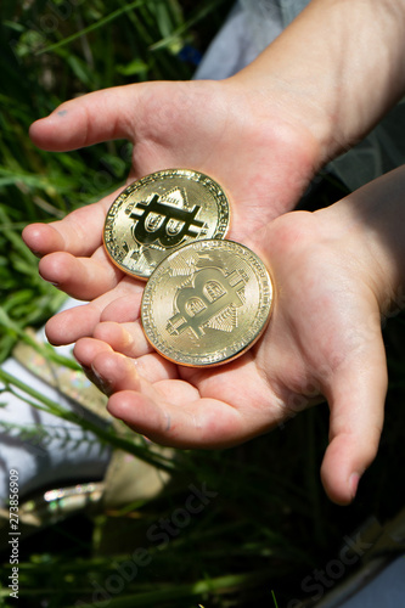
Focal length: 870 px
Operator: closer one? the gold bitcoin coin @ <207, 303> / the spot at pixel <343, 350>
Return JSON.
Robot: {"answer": "spot at pixel <343, 350>"}
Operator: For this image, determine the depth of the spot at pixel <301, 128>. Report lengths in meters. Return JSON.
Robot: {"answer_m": 0.277}
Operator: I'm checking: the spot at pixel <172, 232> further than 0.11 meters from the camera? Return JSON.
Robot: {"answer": true}
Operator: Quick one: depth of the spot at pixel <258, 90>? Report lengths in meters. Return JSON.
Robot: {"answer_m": 0.281}
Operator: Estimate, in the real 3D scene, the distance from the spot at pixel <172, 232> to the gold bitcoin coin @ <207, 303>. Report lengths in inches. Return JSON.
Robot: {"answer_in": 1.3}
